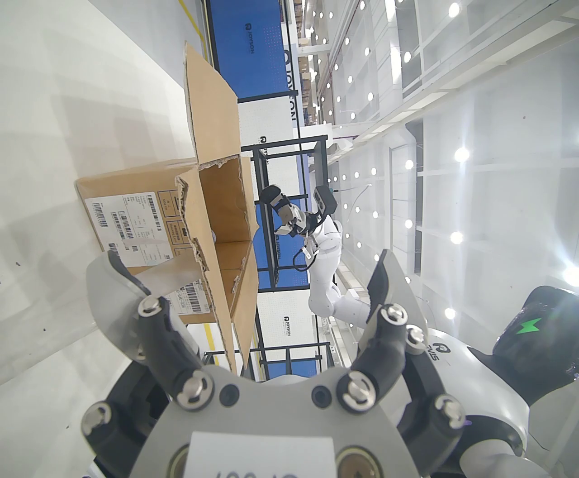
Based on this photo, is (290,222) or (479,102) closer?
(290,222)

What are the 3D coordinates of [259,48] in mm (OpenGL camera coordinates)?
(-226, 2628, -2799)

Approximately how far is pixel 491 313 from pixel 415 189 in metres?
2.83

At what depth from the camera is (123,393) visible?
7.5cm

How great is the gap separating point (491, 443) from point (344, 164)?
7.55 metres

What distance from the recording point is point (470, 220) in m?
3.83

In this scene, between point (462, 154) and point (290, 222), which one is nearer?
point (290, 222)

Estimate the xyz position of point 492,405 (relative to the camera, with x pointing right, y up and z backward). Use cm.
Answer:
(39.7, -29.8, -35.3)

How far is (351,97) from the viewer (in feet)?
19.19

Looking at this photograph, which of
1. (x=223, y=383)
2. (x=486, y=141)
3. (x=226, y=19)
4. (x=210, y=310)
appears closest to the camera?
(x=223, y=383)

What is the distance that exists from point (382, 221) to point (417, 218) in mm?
1058

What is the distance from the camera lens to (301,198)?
324.8 centimetres

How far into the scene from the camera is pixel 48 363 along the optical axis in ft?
0.66

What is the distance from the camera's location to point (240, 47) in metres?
2.81

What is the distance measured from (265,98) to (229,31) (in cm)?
101.3

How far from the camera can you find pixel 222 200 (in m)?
0.56

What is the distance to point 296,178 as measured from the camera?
3.17m

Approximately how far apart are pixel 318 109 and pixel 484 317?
6588mm

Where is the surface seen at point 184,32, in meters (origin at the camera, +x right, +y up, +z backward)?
(-0.969, 2.219, -2.127)

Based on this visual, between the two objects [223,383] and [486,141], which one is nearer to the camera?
[223,383]

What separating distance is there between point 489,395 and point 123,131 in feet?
2.66

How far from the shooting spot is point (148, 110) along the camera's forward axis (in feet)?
1.37

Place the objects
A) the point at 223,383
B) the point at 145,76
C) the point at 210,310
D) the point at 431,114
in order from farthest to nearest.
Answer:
the point at 431,114, the point at 145,76, the point at 210,310, the point at 223,383
